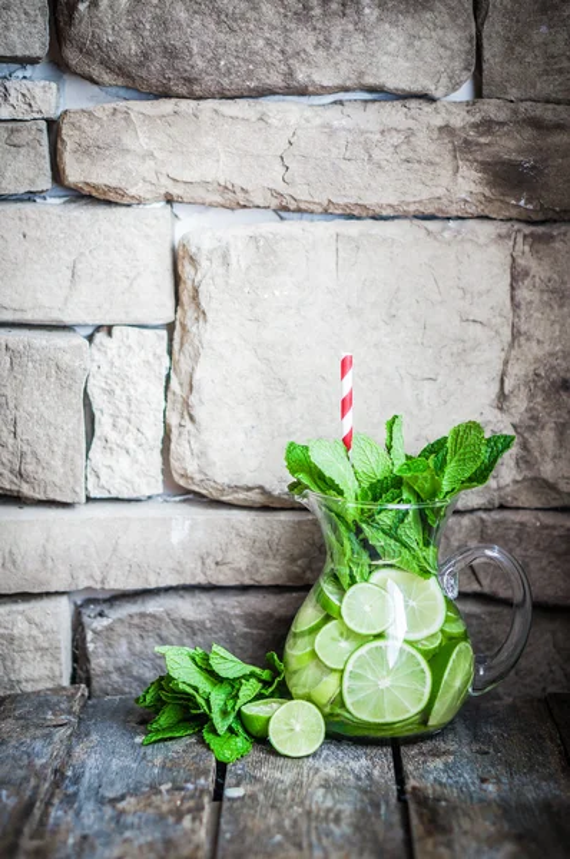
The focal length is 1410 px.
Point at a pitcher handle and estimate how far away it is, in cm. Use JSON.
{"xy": [519, 616], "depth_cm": 100.0}
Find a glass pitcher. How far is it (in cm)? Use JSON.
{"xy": [393, 623], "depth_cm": 95.1}
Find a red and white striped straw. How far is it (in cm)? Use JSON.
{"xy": [347, 400], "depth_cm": 98.6}
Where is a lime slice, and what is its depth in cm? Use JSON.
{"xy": [385, 682], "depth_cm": 94.4}
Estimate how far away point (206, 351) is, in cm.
106.4
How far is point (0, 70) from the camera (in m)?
1.050
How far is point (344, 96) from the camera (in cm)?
106.9
